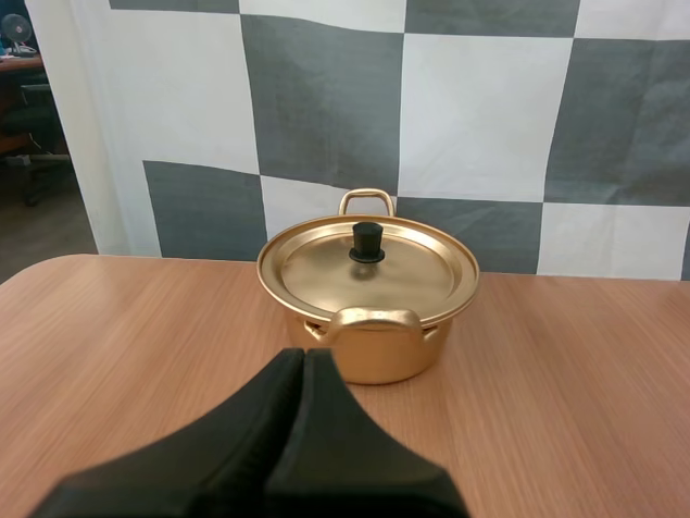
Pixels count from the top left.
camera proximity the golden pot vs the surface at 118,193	the golden pot
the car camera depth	car not found
